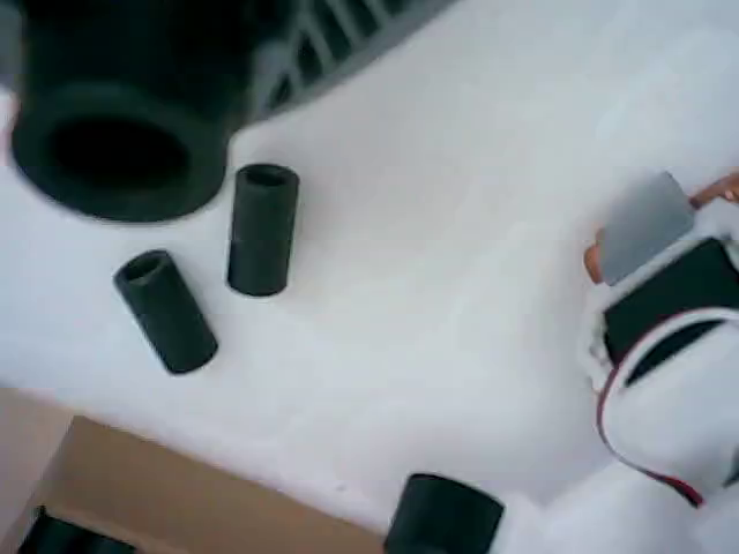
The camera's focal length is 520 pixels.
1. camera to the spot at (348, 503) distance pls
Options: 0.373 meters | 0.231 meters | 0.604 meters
0.231 meters
